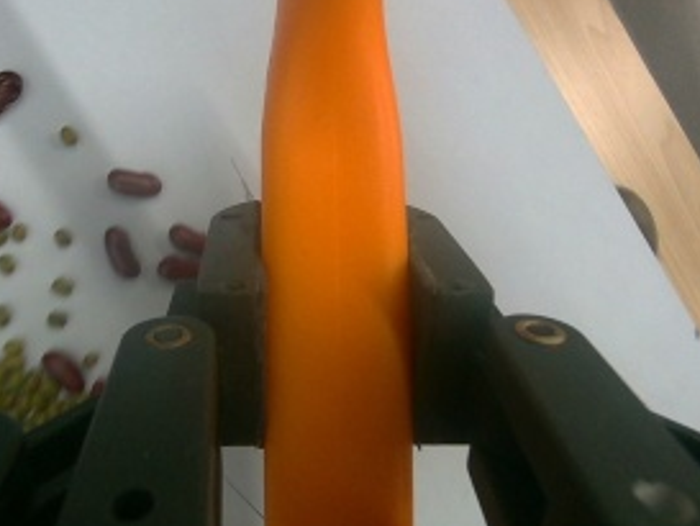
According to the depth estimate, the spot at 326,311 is 7.1cm from the camera.
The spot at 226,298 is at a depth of 6.7cm.
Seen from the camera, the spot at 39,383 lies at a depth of 14.2cm.
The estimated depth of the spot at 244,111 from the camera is 18.5cm.
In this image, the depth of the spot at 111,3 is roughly 16.7cm.
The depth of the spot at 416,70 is 22.7cm.
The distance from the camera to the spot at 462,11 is 24.5cm.
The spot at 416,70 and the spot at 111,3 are 11.8cm apart.
